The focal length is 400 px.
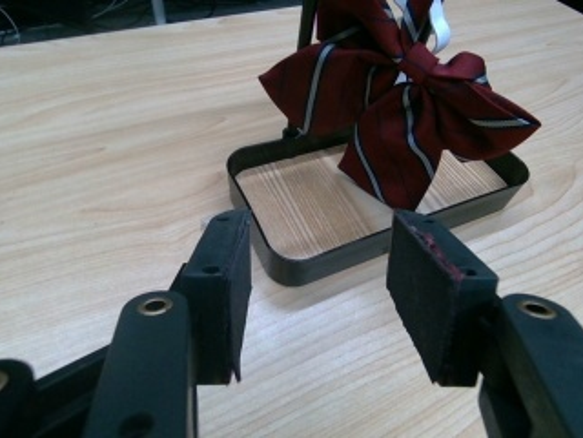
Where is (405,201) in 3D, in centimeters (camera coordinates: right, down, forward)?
(7.6, -1.2, 26.4)

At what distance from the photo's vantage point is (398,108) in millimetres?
230

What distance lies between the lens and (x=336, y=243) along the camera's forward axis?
25.1 cm

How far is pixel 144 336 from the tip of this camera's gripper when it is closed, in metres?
0.062

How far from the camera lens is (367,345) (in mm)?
221

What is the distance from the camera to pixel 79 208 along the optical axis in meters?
0.259

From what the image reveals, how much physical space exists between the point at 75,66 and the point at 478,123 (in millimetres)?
345

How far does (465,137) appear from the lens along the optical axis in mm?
215

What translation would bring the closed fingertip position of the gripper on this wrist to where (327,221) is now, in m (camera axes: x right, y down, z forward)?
(0.016, -0.005, 0.148)

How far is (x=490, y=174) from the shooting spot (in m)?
0.305

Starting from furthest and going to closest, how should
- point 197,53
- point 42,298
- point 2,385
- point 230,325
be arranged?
point 197,53
point 42,298
point 230,325
point 2,385

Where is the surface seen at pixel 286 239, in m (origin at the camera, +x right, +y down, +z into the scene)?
(-0.003, 0.013, 0.249)

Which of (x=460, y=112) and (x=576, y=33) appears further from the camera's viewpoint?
(x=576, y=33)

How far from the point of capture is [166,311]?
0.219 feet

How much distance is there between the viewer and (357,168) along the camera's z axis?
0.271 metres

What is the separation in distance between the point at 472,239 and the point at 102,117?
29.9 centimetres

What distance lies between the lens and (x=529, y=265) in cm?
26.6

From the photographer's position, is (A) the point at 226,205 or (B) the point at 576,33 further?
(B) the point at 576,33

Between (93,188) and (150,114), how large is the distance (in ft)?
0.292

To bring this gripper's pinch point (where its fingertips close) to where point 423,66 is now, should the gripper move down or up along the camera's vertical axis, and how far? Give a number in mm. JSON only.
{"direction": "up", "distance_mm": 83}

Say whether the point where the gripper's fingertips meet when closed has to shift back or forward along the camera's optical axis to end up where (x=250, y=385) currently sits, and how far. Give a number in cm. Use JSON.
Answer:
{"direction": "forward", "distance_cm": 8.9}

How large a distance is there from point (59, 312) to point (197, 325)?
0.181 m

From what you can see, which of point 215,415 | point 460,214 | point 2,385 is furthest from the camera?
point 460,214

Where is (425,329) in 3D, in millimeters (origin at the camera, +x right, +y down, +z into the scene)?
(28, 23, 84)

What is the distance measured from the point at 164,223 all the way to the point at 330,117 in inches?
5.04

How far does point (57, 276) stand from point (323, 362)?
0.162m

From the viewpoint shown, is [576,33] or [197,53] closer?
[197,53]
